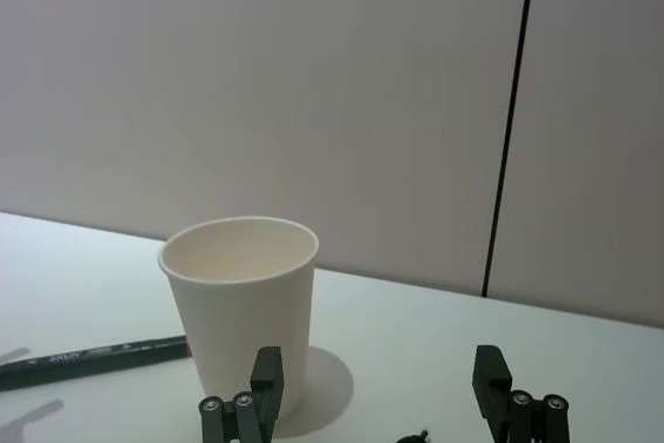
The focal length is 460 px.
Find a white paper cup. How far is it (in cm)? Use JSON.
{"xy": [244, 284], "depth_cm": 22.6}
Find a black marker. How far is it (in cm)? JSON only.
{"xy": [120, 356], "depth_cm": 33.0}
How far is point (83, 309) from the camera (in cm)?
40.9
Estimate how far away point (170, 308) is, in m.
0.413
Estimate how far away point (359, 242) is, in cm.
45.6
